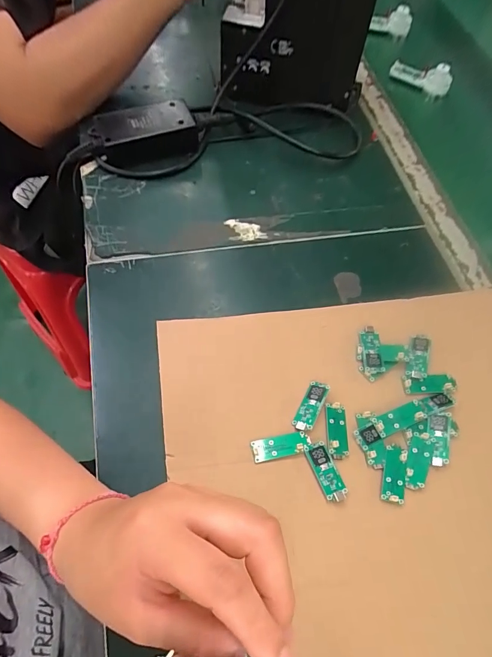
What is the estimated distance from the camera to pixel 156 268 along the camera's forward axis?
42.1cm

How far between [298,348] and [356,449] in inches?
4.56

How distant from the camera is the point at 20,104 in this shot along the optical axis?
512 millimetres

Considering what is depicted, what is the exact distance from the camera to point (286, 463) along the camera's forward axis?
0.290 meters

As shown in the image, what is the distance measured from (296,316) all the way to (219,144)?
28.5 centimetres

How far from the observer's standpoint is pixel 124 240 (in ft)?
1.428

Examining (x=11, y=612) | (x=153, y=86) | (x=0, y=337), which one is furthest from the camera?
(x=0, y=337)

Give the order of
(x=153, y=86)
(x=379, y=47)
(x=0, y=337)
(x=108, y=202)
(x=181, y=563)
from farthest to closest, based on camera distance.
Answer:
(x=0, y=337)
(x=379, y=47)
(x=153, y=86)
(x=108, y=202)
(x=181, y=563)

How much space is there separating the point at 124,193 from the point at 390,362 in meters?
0.363

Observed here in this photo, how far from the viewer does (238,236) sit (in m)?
0.454

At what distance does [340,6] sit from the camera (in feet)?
1.699

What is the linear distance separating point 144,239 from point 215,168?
0.150 meters

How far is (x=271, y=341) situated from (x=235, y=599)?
280 mm

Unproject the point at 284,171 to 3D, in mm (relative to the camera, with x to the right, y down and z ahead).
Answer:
(50, -183, 519)

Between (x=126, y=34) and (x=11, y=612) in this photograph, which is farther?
(x=126, y=34)

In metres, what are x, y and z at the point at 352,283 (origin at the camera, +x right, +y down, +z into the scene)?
(0.118, -0.040, 0.420)

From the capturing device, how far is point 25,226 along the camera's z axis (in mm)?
739

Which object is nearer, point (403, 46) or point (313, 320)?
point (313, 320)

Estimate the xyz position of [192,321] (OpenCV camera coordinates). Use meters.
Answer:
(-0.053, 0.000, 0.377)

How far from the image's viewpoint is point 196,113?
54.6cm

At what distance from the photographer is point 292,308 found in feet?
1.290

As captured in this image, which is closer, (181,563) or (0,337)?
(181,563)

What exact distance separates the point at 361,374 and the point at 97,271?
29.5 cm
